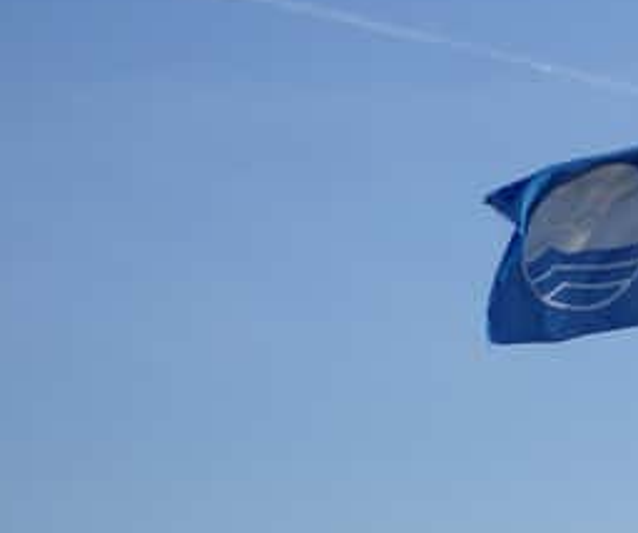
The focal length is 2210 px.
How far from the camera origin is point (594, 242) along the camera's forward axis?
1735cm

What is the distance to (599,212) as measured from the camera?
17.4 m

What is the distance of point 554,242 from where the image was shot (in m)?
17.7

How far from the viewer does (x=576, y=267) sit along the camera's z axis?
1739cm

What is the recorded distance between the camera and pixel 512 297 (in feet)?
58.9

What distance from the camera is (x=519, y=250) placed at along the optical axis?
1811cm

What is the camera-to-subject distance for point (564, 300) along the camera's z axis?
1742cm

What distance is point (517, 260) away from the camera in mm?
18074

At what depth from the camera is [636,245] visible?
1715 cm
